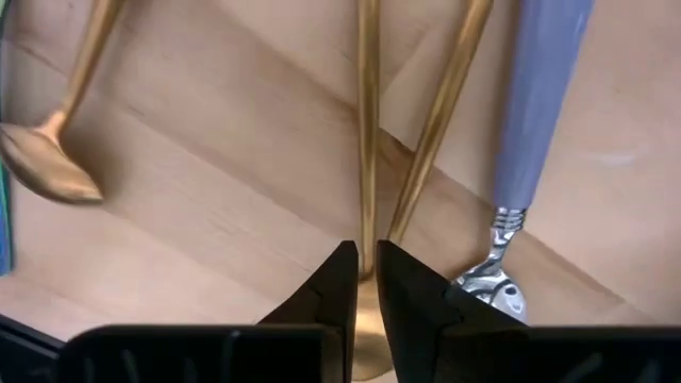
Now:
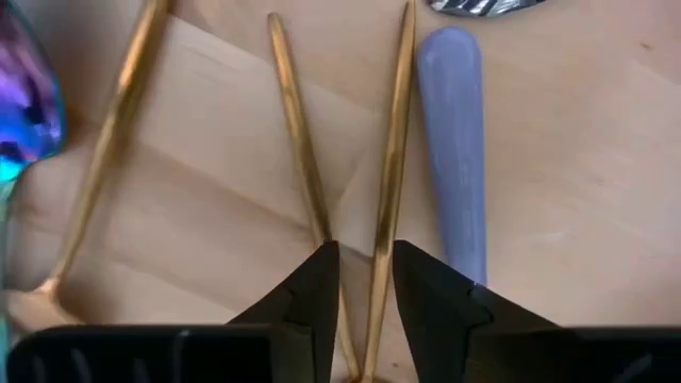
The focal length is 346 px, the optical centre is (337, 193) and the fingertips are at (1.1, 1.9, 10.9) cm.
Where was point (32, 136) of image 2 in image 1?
out of view
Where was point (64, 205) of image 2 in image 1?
[70, 33]
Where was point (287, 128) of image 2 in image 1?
out of view
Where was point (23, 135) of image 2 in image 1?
out of view
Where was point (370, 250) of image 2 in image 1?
[413, 143]
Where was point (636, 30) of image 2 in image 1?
out of view
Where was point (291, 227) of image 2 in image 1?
[332, 101]
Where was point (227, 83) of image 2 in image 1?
out of view
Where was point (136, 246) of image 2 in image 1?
[153, 97]
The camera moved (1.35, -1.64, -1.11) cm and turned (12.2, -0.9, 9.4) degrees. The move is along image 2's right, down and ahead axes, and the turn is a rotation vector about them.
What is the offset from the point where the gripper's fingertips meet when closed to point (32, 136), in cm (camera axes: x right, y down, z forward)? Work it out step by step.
Same point in image 1: out of view, so can't triangulate
Estimated depth ≈ 10.6 cm
Right of the camera ≈ -9.5 cm
Down from the camera ≈ -1.8 cm
From the fingertips = (right, down, depth) - fingertips = (-9.5, -1.8, 10.6) - (1.1, 1.9, 10.9) = (-10.6, -3.7, -0.3) cm
Between the fingers? no
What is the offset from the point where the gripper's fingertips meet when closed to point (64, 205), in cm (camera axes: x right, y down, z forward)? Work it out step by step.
Same point in image 1: (70, 33)
Lens distortion: small
Corrected for the turn = (70, 33) rotated by (-12.2, 0.9, -9.4) degrees = (78, 157)
Shift in y = 157 - 205 = -48 px
Pixels from centre = 157 - 193 = -36 px
Depth = (focal length × move down - pixels from centre × move ahead) / shift = (346 × (-1.64) - (-36) × (-1.11)) / (-48) = (-567.44 - 39.96) / (-48) = -607.4 / (-48) = 12.7 cm
Right of the camera ≈ -10.2 cm
Down from the camera ≈ 0.5 cm
From the fingertips = (right, down, depth) - fingertips = (-10.2, 0.5, 12.7) - (1.1, 1.9, 10.9) = (-11.3, -1.4, 1.8) cm
Between the fingers? no
